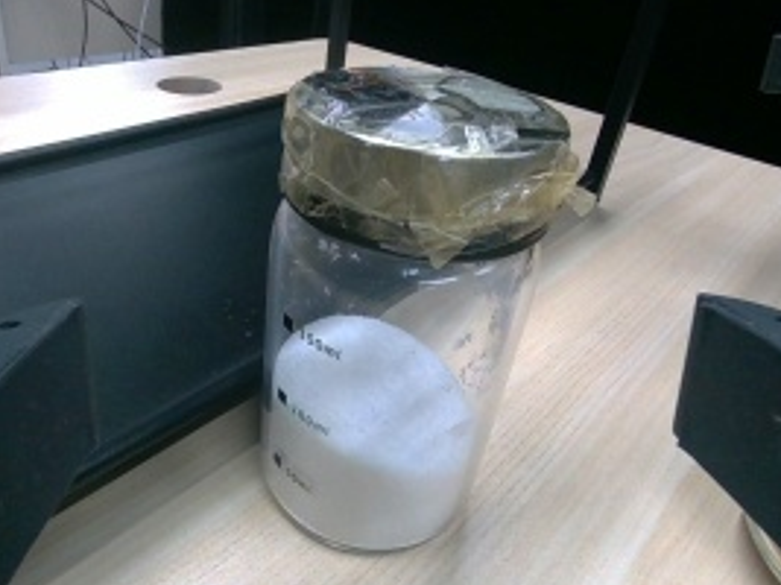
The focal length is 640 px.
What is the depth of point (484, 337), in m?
0.133
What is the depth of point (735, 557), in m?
0.175
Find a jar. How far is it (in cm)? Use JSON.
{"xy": [431, 165], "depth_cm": 11.0}
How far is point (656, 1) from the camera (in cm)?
32.2
